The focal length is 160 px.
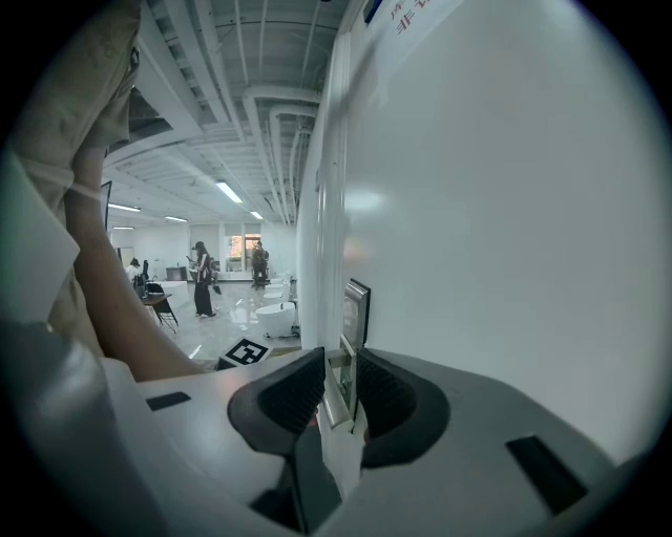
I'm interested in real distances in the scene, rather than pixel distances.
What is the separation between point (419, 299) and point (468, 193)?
3.39 inches

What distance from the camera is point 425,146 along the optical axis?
0.10m

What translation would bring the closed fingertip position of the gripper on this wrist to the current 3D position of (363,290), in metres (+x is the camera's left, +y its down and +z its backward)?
(-0.042, -0.029, -0.107)

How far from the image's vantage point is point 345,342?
0.25 m

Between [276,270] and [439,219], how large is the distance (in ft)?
13.98

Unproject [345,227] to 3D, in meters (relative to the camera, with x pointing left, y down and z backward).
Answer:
(-0.014, -0.085, -0.294)

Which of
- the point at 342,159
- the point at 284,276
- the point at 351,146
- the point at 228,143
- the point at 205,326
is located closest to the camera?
the point at 351,146

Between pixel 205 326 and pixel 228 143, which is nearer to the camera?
pixel 228 143

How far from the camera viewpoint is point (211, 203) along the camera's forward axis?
284.7 cm

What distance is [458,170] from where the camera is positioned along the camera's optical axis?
7.9 centimetres

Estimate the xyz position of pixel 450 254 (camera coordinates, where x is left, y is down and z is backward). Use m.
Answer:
(-0.075, -0.012, -0.093)

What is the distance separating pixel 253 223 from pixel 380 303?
13.709ft

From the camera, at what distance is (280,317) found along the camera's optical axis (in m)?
2.51

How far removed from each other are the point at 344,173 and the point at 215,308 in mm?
4221

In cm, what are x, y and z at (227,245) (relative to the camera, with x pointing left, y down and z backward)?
(277.1, -65.7, -347.8)

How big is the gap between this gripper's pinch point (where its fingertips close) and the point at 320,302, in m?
0.31

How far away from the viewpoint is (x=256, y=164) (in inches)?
76.10

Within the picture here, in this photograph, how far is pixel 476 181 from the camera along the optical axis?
6.9 cm

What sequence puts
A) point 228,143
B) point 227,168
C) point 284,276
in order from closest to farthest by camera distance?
point 228,143 → point 227,168 → point 284,276

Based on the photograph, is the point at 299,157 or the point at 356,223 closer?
the point at 356,223

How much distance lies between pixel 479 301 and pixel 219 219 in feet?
15.07

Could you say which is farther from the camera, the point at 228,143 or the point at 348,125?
the point at 228,143

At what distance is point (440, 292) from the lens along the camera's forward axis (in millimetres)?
102

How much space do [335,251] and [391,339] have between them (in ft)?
0.73

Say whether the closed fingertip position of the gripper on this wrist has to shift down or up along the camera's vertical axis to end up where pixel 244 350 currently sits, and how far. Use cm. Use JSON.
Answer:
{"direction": "down", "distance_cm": 7.3}

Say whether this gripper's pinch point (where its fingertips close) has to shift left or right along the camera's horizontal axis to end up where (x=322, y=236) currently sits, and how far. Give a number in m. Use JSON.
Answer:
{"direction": "left", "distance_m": 0.031}

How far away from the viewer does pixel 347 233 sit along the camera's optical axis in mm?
291
